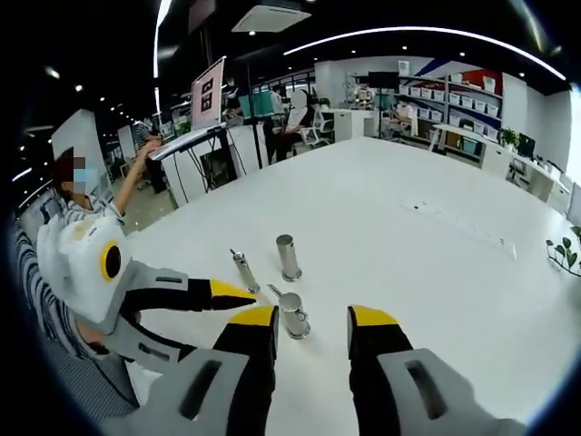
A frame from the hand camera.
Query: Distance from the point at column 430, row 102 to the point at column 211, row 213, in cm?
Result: Roughly 522.9 centimeters.
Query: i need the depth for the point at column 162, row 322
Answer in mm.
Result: Roughly 188 millimeters.
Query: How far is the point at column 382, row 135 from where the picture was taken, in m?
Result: Roughly 3.476 meters.
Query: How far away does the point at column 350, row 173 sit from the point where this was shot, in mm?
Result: Roughly 522 millimeters.
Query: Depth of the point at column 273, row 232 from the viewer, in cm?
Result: Roughly 33.6 centimeters.
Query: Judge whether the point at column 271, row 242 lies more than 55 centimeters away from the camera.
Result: Nope.
